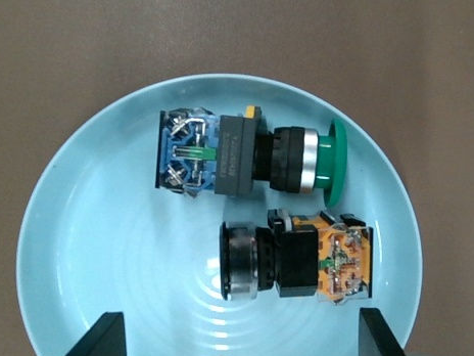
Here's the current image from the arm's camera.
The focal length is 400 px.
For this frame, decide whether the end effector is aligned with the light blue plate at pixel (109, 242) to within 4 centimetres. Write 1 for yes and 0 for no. 0
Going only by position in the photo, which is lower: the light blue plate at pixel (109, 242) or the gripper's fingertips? the gripper's fingertips
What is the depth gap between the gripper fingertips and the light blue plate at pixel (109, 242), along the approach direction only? 3.1 centimetres
